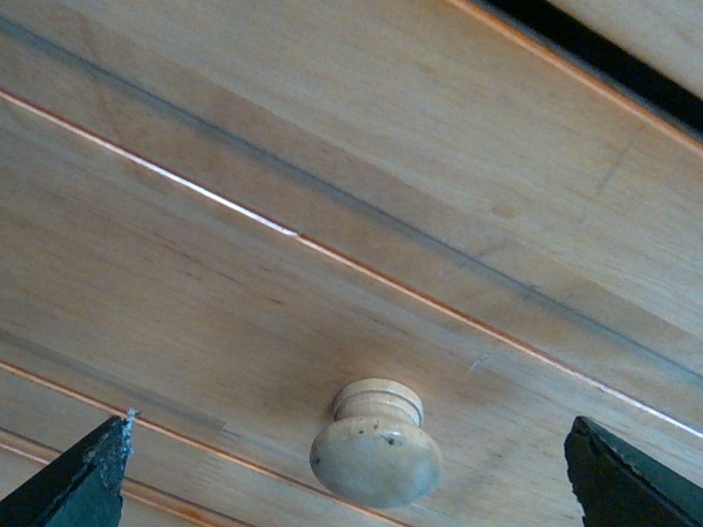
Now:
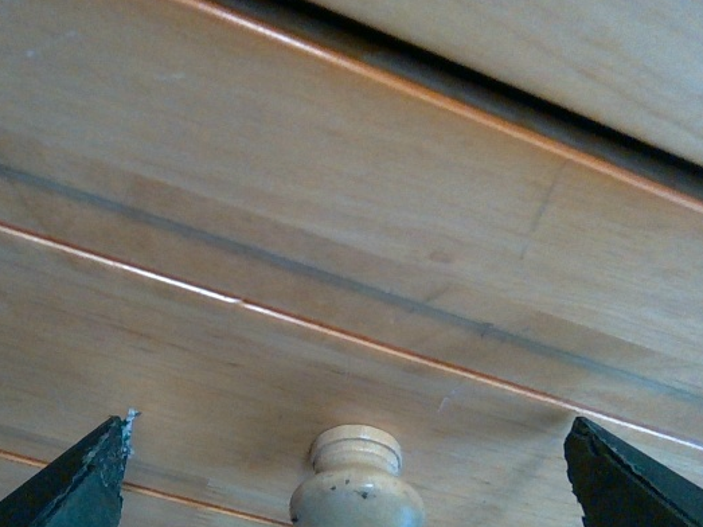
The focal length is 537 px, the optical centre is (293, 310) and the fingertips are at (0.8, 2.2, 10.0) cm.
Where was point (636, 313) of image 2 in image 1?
[679, 292]
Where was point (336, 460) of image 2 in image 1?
[362, 409]
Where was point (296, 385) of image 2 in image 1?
[333, 330]
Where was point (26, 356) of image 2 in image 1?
[70, 270]
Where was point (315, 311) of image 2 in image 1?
[368, 254]
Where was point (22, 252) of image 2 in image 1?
[91, 157]
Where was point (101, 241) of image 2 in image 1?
[171, 155]
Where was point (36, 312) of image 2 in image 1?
[92, 223]
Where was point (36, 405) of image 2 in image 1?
[70, 323]
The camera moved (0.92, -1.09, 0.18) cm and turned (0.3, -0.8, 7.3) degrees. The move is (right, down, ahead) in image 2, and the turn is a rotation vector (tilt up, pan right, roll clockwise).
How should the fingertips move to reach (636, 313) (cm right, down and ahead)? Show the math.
Same point in image 1: (679, 292)
Lens distortion: small
With the camera's turn undone = (679, 292) rotated by (-0.3, 0.8, -7.3) degrees = (685, 245)
Parallax in y = 245 - 313 = -68 px
Pixels from centre = 245 - 310 = -65 px
Depth = (focal length · move down - pixels from centre · move ahead) / parallax = (537 · (-1.09) - (-65) · 0.18) / (-68) = (-585.33 - (-11.7)) / (-68) = -573.63 / (-68) = 8.4 cm
Right of the camera = (x - centre x) · depth / focal length = (636 - 293) · 8.4 / 537 = 5.4 cm
Down from the camera = (y - centre y) · depth / focal length = (313 - 310) · 8.4 / 537 = 0.0 cm
From the fingertips = (right, down, depth) - fingertips = (5.4, 0.0, 8.4) - (0.8, 2.2, 10.0) = (4.6, -2.2, -1.6) cm
Would the fingertips close on that exact spot? no
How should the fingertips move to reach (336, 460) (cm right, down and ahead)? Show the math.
Same point in image 1: (362, 409)
Lens distortion: small
With the camera's turn undone = (362, 409) rotated by (-0.3, 0.8, -7.3) degrees = (382, 402)
Parallax in y = 402 - 460 = -58 px
Pixels from centre = 402 - 310 = 92 px
Depth = (focal length · move down - pixels from centre · move ahead) / parallax = (537 · (-1.09) - 92 · 0.18) / (-58) = (-585.33 - 16.56) / (-58) = -601.89 / (-58) = 10.4 cm
Right of the camera = (x - centre x) · depth / focal length = (336 - 293) · 10.4 / 537 = 0.8 cm
Down from the camera = (y - centre y) · depth / focal length = (460 - 310) · 10.4 / 537 = 2.9 cm
From the fingertips = (right, down, depth) - fingertips = (0.8, 2.9, 10.4) - (0.8, 2.2, 10.0) = (0.0, 0.7, 0.4) cm
Would the fingertips close on that exact spot? yes
